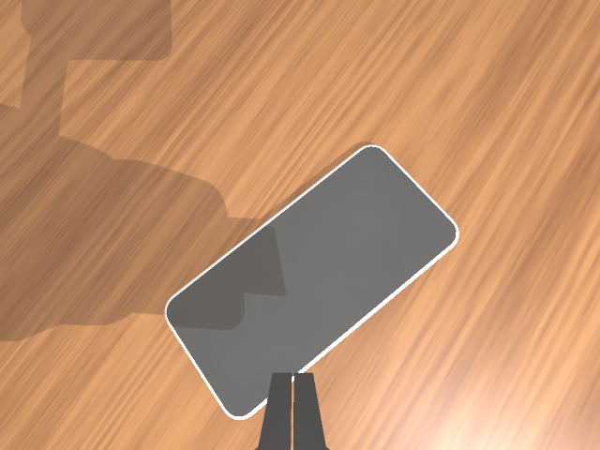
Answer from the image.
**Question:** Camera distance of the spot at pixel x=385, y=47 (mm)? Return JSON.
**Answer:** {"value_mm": 221}

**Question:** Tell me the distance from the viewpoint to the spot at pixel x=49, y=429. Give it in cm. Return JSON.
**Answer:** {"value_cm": 18.5}

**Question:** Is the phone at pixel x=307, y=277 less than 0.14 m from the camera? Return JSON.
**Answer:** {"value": false}

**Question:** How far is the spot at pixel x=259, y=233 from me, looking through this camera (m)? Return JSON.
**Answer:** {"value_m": 0.191}

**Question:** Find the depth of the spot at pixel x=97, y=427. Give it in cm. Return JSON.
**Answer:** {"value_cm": 18.3}

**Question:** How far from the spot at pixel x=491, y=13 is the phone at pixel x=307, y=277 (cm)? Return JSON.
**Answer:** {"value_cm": 21.1}

